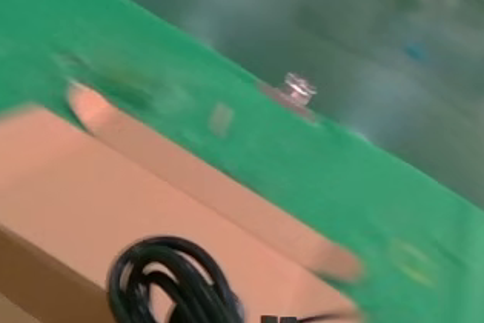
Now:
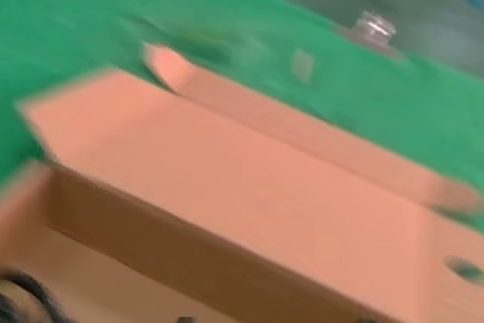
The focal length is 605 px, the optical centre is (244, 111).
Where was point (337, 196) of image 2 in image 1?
[226, 254]
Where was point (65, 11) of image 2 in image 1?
out of view
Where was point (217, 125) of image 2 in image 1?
[126, 172]
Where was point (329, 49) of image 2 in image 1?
[248, 106]
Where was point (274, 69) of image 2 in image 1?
[192, 121]
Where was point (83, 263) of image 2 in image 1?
out of view
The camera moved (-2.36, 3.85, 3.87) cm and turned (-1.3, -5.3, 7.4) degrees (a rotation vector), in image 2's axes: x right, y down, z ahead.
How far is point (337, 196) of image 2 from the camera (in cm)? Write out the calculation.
In image 1: (226, 254)
Lens distortion: small
With the camera's turn undone = (226, 254) rotated by (1.3, 5.3, -7.4) degrees = (299, 238)
Disparity in y = 238 - 196 = 42 px
Pixels from centre = 238 - 111 = 127 px
Depth = (focal length × move down - pixels from centre × move ahead) / disparity = (605 × 3.85 - 127 × 3.87) / 42 = (2329.25 - 491.49) / 42 = 1837.76 / 42 = 43.8 cm
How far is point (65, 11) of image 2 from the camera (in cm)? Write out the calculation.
In image 1: out of view, so can't triangulate
Depth by eye ≈ 57.7 cm
